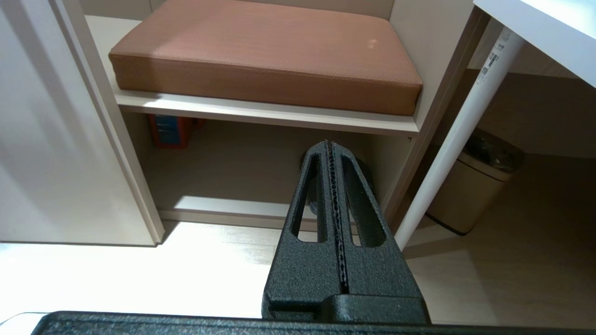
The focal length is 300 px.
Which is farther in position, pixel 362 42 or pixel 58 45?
pixel 362 42

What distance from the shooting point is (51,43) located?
48.0cm

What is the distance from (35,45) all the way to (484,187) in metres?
1.063

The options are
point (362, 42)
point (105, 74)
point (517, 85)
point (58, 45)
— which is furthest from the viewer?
point (517, 85)

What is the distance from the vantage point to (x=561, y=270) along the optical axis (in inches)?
37.95

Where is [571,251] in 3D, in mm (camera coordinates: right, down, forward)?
(934, 287, 1019)

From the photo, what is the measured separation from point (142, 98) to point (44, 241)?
1.786ft

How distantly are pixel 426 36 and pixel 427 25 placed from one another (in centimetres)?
2.6

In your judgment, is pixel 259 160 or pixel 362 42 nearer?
pixel 362 42

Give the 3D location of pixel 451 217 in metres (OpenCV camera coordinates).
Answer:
(0.504, 0.162, 0.989)

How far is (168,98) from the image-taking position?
0.687m

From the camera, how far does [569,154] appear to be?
1.424 meters

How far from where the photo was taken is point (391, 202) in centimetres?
84.4

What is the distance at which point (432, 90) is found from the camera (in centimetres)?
62.9

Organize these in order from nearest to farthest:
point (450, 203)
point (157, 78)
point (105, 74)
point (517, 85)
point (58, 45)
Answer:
point (58, 45) → point (105, 74) → point (157, 78) → point (450, 203) → point (517, 85)

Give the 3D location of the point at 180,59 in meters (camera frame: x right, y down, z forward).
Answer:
(-0.256, -0.235, 0.647)

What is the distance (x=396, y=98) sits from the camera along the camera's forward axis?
27.16 inches

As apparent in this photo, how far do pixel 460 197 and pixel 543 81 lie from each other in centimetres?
66.2

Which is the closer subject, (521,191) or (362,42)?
(362,42)

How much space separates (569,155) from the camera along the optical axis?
56.11 inches

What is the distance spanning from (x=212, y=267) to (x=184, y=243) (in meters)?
0.121

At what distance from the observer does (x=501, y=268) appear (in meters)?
0.939

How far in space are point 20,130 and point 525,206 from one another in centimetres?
153.8
